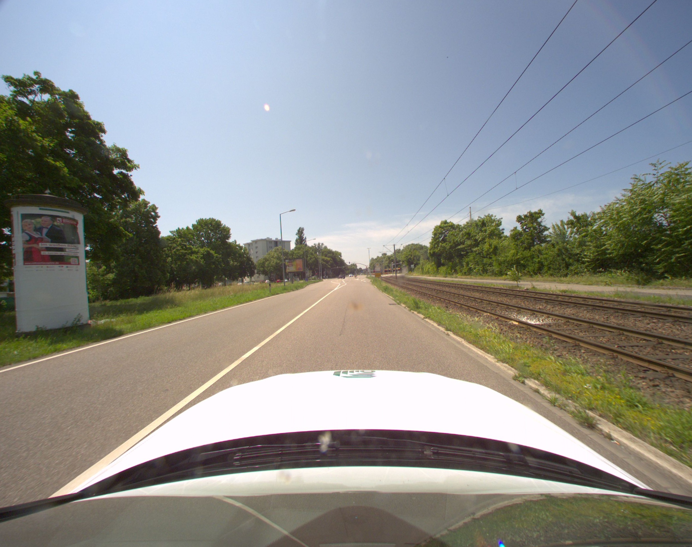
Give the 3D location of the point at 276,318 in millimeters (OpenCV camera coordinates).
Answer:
(-2758, 1711, 9642)

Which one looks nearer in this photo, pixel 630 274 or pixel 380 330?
pixel 380 330

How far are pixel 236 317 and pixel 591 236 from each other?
23.3m

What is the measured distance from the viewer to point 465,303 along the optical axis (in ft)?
39.0

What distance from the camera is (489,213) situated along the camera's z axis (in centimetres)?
4069

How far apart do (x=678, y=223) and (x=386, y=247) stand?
139 feet

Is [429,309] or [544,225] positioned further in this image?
[544,225]

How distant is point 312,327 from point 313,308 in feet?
14.9

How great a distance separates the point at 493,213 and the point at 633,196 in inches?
1028

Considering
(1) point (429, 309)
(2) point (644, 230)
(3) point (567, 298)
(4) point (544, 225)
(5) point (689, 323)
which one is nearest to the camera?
(5) point (689, 323)

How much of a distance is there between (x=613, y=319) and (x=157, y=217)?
49987 mm

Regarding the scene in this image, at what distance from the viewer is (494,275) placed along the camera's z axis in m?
34.4

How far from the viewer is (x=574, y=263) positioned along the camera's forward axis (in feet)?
69.1

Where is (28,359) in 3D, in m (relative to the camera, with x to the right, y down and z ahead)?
(-6.64, 1.77, 5.33)

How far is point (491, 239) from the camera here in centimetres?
3318

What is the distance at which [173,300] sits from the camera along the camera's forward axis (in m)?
16.1

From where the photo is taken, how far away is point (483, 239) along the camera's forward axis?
35.2 m

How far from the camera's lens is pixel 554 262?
22750 mm

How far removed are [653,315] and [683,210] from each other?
37.1ft

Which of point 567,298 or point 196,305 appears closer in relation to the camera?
point 567,298

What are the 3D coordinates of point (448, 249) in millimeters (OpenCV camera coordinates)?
(17233, -3918, 45729)

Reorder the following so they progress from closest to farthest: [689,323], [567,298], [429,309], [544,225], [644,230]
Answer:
[689,323] → [429,309] → [567,298] → [644,230] → [544,225]

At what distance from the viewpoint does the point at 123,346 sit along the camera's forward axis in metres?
6.16
